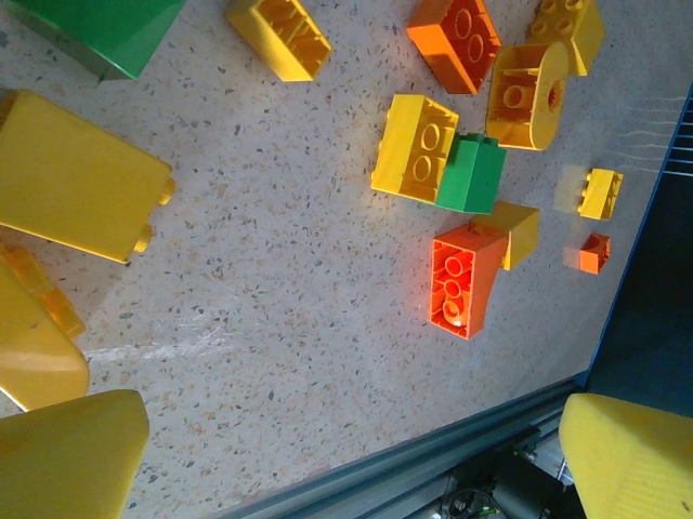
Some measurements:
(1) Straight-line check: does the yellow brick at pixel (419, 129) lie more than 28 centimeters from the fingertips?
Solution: no
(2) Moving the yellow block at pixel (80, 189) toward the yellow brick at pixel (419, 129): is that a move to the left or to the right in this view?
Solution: right
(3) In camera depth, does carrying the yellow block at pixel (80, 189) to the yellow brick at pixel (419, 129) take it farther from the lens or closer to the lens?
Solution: farther
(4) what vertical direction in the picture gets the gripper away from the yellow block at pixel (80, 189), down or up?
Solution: down
